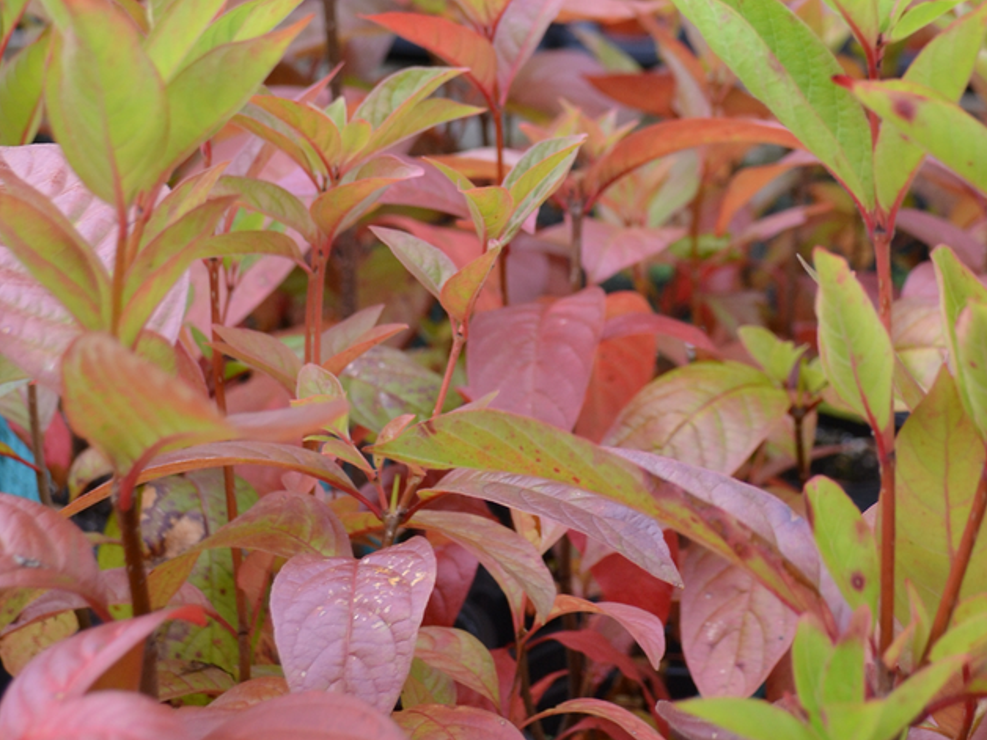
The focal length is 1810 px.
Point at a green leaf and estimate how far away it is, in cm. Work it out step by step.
Pixel: (596, 479)
Endpoints: (407, 429), (819, 599)
Span in pixels = sqrt((819 - 407)**2 + (599 - 429)**2) = 446 px
True span ~ 9.0 cm
Depth = focal length * true span / span in pixels = 1810 * 9.0 / 446 = 36.5 cm
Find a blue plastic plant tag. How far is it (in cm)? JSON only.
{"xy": [10, 468], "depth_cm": 53.4}
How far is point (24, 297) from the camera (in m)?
0.369
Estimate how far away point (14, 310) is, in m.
0.365
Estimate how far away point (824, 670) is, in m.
0.324
